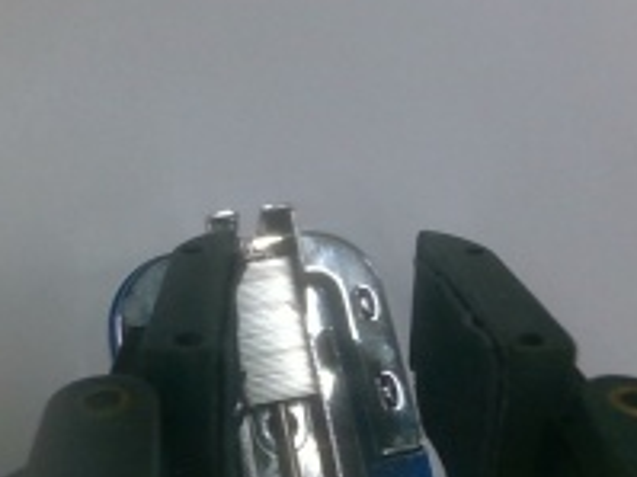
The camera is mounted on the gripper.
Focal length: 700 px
How much further away from here is the surface at (56, 164) than the stapler at (308, 392) in centimeters? Answer in JSON. -> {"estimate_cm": 5.0}
the surface at (203, 350) vs the surface at (622, 196), which is further away
Answer in JSON. -> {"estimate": "surface at (622, 196)"}
Roughly how far is the stapler at (308, 392) from the surface at (532, 209) in the actual scene in centimeters? Answer in JSON. -> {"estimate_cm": 8.5}
Does the surface at (270, 4) fall at a range of less than 10 centimeters from the camera? Answer in JSON. -> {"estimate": false}
Let me know the depth of the surface at (452, 84). Measure in centimeters. Answer in JSON. -> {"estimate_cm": 18.0}
What's the depth to the surface at (280, 382) in centimeters? Answer in JSON. -> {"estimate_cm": 11.2}
Would you say the surface at (532, 209) sits under 38 centimeters away from the camera? Answer in JSON. -> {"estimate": true}
